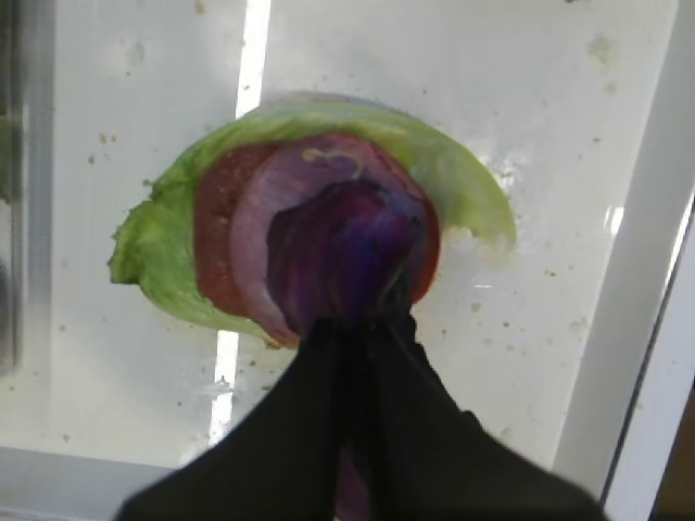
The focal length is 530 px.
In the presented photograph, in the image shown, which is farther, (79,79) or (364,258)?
(79,79)

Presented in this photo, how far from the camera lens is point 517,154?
0.193m

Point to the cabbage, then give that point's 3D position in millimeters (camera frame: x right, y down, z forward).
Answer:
(326, 238), at (-5, 1, 128)

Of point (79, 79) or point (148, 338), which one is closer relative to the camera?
point (79, 79)

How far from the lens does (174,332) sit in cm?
20.9

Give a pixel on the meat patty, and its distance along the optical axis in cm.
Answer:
(222, 224), 16.8 cm

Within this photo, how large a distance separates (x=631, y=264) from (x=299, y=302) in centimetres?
13.2

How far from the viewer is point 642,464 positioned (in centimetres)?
23.2

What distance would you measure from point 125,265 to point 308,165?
2.99 inches

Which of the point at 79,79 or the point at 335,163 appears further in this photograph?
the point at 79,79

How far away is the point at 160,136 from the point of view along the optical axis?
190 millimetres

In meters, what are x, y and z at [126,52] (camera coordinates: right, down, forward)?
(-0.076, -0.062, 0.183)

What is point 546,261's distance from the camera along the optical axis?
8.02 inches

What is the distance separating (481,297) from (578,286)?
0.122 feet

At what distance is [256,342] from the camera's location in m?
0.210

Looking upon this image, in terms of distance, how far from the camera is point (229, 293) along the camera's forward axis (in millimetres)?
172

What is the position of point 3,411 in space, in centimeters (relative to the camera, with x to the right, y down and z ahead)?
(-13.9, 7.1, 21.6)

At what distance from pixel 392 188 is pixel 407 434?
9.4 cm

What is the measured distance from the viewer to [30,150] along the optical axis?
191 millimetres
